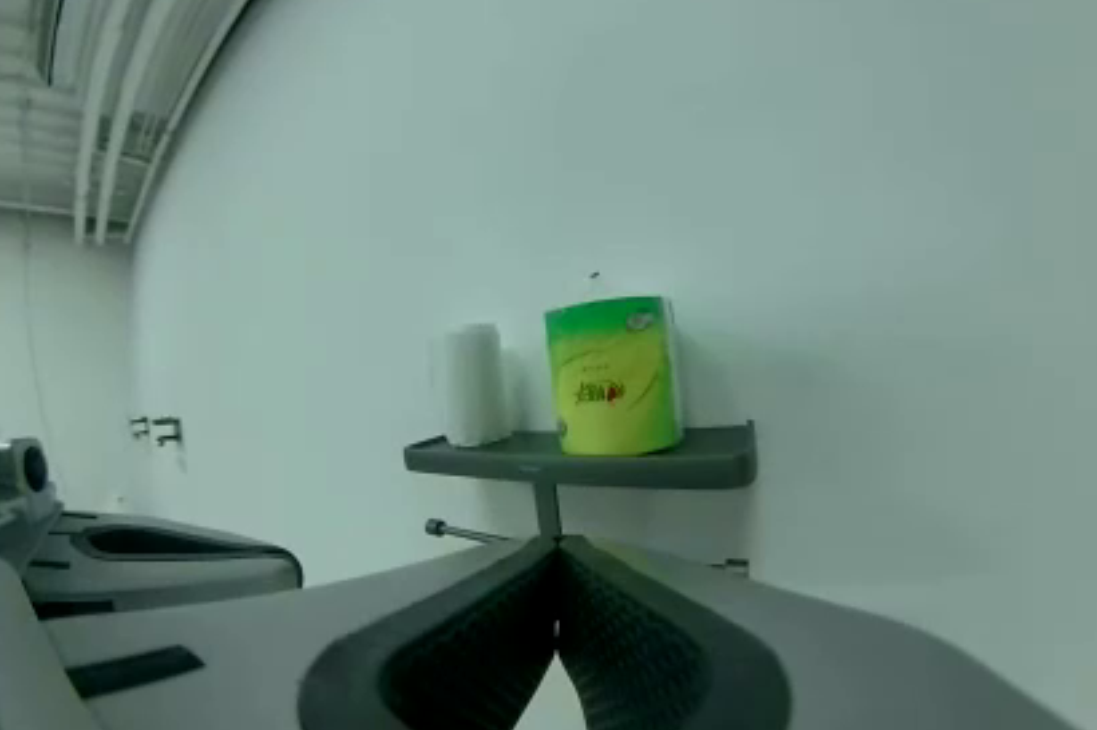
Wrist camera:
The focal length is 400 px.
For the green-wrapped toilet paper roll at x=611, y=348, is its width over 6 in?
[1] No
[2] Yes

[1] No

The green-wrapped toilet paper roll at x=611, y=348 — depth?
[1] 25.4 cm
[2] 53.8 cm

[1] 25.4 cm

